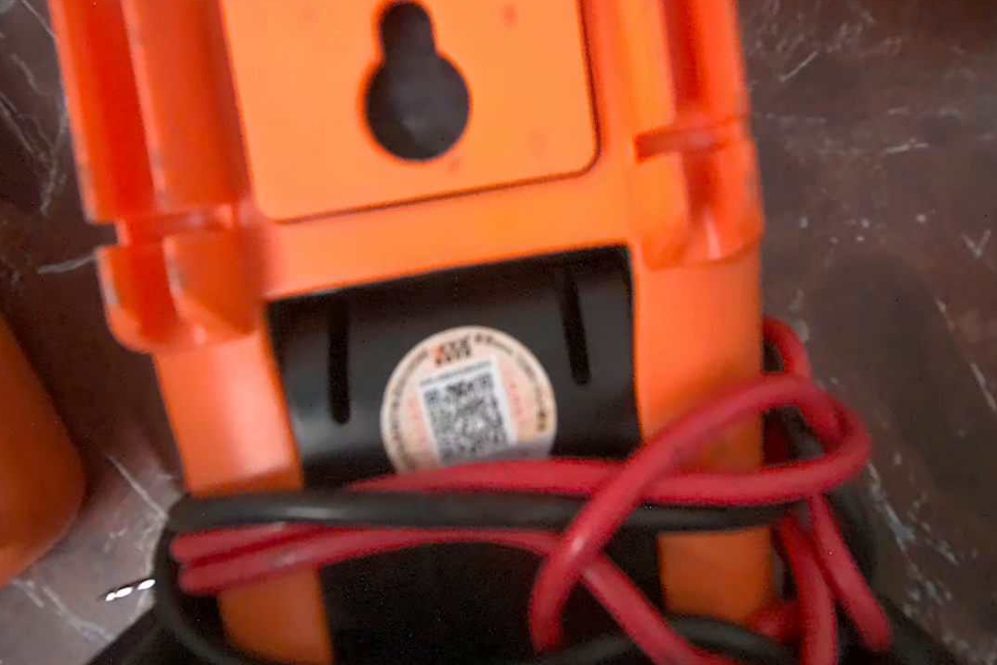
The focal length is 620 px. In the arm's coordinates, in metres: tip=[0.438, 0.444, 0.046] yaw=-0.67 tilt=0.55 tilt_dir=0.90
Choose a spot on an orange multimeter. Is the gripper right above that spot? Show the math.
Orange multimeter: pixel (407, 95)
Spot straight below the gripper: (521, 613)
Offset right in the image ≈ -0.014 m
Offset up in the image ≈ 0.066 m
Image right, in the arm's axes = (cos(yaw), sin(yaw)) = (cos(-0.67), sin(-0.67)) = (0.784, -0.621)
Image up, in the arm's axes = (-sin(yaw), cos(yaw)) = (0.621, 0.784)
Move = offset right * image right + offset up * image up = -0.014 * (0.784, -0.621) + 0.066 * (0.621, 0.784) = (0.030, 0.060) m
New position = tip + move = (0.438, 0.444) + (0.030, 0.060) = (0.468, 0.504) m
Length of the move = sqrt(0.030^2 + 0.060^2) = 0.067 m
Lined up (within 0.02 m)? 0.067 >= 0.02, so no
